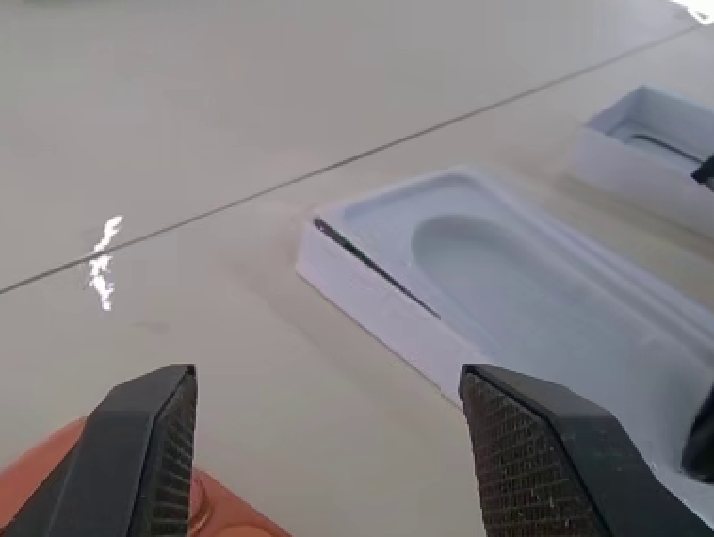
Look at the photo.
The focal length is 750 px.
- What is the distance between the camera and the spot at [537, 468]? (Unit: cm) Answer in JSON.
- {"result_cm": 7.8}
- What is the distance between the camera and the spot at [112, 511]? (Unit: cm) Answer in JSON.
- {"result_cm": 6.1}
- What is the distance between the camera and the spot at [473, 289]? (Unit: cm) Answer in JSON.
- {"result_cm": 27.6}
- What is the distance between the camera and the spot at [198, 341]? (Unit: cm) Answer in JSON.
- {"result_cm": 23.2}
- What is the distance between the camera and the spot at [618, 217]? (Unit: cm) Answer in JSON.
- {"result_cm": 36.7}
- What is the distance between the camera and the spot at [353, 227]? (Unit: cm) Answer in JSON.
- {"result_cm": 27.0}
